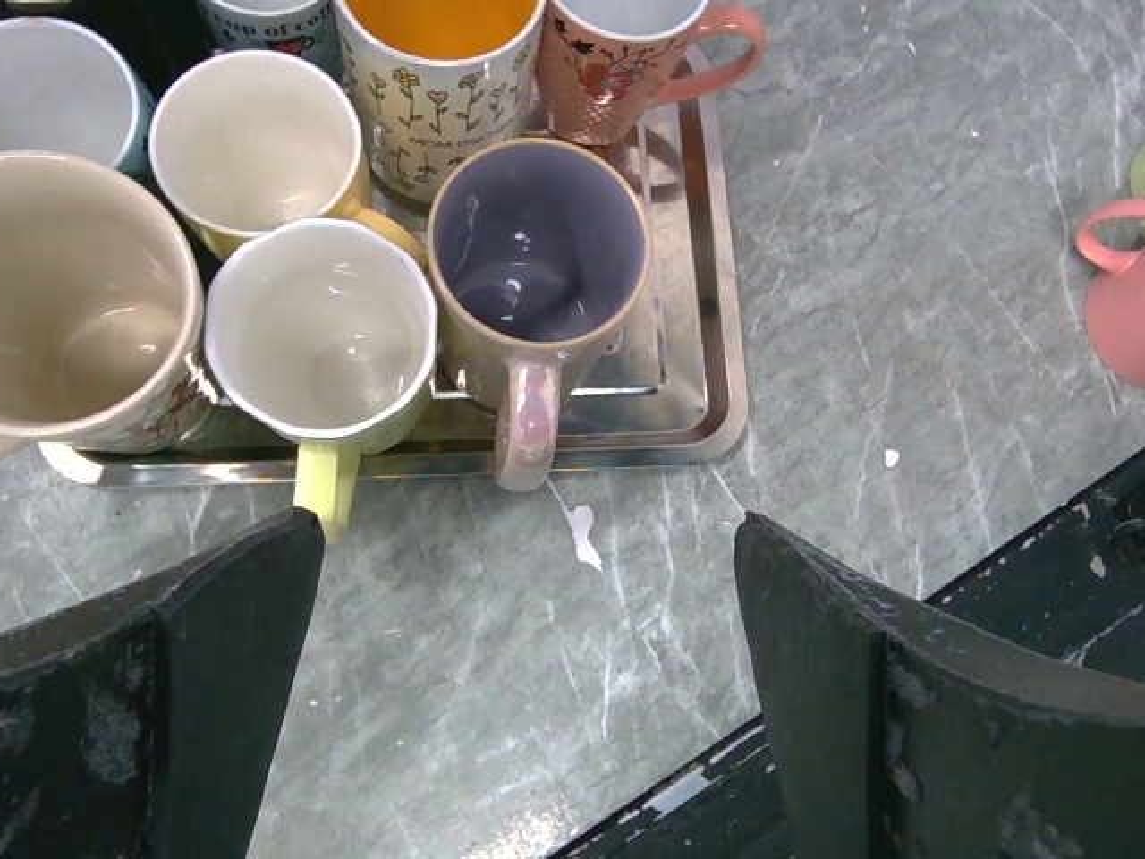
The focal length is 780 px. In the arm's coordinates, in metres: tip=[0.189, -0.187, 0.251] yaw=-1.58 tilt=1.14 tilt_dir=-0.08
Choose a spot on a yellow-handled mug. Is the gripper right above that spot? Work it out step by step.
Yellow-handled mug: at (254, 147)
Where the gripper would land: (467, 585)
Error right in the image ≈ -0.103 m
Error up in the image ≈ 0.180 m
Image right, in the arm's axes = (cos(yaw), sin(yaw)) = (cos(-1.58), sin(-1.58)) = (-0.009, -1.000)
Image up, in the arm's axes = (-sin(yaw), cos(yaw)) = (1.000, -0.009)
Move = error right × image right + error up × image up = -0.103 × (-0.009, -1.000) + 0.180 × (1.000, -0.009) = (0.181, 0.101) m
Target = tip + move = (0.189, -0.187) + (0.181, 0.101) = (0.370, -0.086) m
Distance to move = √(0.181² + 0.101²) = 0.207 m
Lined up (within 0.02 m)? 0.207 ≥ 0.02, so no
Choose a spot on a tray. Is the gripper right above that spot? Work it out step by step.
Tray: at (655, 412)
Where the gripper would land: (467, 585)
Error right in the image ≈ 0.095 m
Error up in the image ≈ 0.091 m
Image right, in the arm's axes = (cos(yaw), sin(yaw)) = (cos(-1.58), sin(-1.58)) = (-0.009, -1.000)
Image up, in the arm's axes = (-sin(yaw), cos(yaw)) = (1.000, -0.009)
Move = error right × image right + error up × image up = 0.095 × (-0.009, -1.000) + 0.091 × (1.000, -0.009) = (0.090, -0.096) m
Target = tip + move = (0.189, -0.187) + (0.090, -0.096) = (0.279, -0.283) m
Distance to move = √(0.090² + (-0.096)²) = 0.132 m
Lined up (within 0.02 m)? 0.132 ≥ 0.02, so no
